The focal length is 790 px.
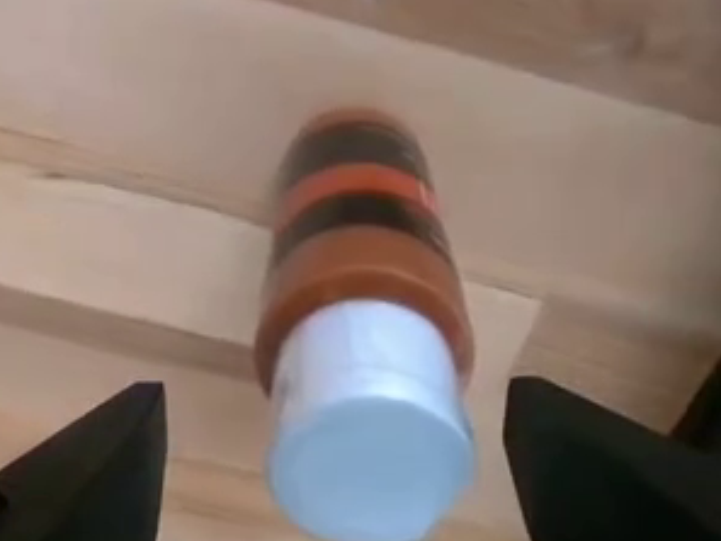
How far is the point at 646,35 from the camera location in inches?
6.83

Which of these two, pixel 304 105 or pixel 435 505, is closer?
pixel 435 505

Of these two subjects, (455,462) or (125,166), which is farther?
(125,166)

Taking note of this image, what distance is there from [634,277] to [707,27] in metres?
0.062

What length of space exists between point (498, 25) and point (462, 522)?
0.151 metres

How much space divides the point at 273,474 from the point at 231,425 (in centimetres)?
12.6

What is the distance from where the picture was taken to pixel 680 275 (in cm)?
20.4

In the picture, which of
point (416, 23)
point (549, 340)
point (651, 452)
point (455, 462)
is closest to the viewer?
point (651, 452)

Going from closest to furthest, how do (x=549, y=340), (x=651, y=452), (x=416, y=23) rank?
1. (x=651, y=452)
2. (x=416, y=23)
3. (x=549, y=340)

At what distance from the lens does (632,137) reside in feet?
0.608

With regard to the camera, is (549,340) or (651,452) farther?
(549,340)

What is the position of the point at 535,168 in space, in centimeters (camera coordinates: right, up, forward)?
(4.0, 2.4, 18.9)

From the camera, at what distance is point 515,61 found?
0.578 ft

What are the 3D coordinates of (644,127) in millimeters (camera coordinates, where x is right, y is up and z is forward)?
(63, 32, 184)

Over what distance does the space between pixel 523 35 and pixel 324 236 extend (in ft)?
0.243

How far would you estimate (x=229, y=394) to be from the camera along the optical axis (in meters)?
0.223

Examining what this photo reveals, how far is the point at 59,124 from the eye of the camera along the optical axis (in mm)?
182

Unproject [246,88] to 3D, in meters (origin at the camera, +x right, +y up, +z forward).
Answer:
(-0.026, 0.042, 0.178)

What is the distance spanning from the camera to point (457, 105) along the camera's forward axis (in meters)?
0.181

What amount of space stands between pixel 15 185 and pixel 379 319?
12.0cm

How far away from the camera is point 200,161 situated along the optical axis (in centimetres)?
18.7

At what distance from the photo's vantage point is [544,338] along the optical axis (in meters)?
0.214

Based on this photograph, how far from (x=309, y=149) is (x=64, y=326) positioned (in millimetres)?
93
